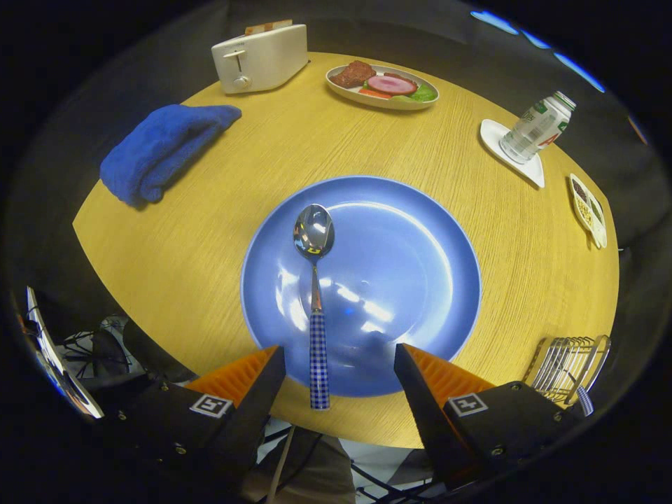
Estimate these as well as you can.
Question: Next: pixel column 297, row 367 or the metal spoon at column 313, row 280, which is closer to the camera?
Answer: pixel column 297, row 367

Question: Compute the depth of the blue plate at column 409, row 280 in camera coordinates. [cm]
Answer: 19.9 cm

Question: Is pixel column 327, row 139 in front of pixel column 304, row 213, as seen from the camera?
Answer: no

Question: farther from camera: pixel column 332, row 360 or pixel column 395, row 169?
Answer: pixel column 395, row 169

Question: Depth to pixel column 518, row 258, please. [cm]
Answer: 21.7 cm

